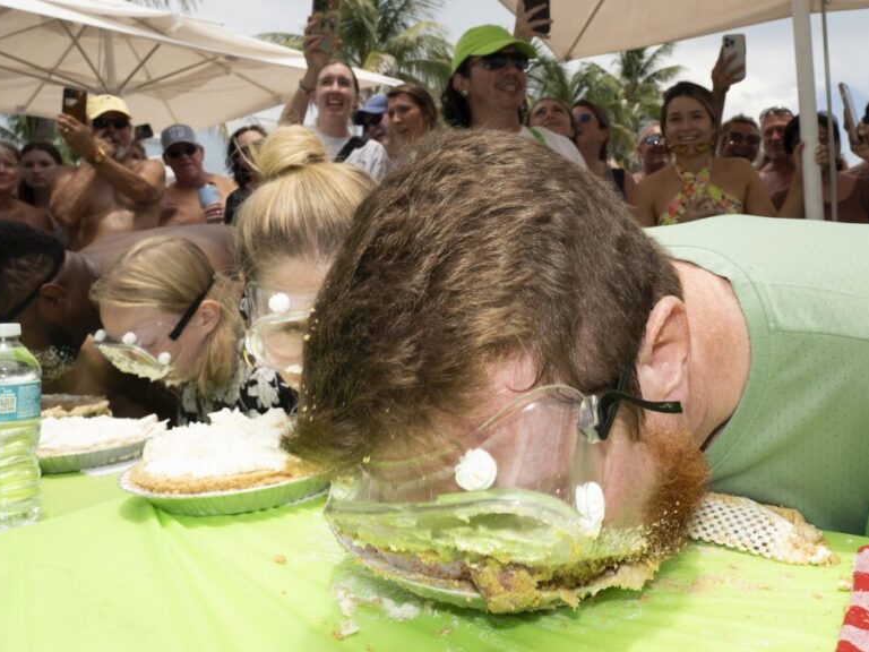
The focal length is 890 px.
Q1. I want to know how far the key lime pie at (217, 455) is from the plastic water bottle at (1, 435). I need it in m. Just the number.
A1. 0.21

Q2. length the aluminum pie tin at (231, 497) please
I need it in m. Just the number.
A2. 0.19

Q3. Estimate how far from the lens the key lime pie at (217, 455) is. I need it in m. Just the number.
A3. 0.89

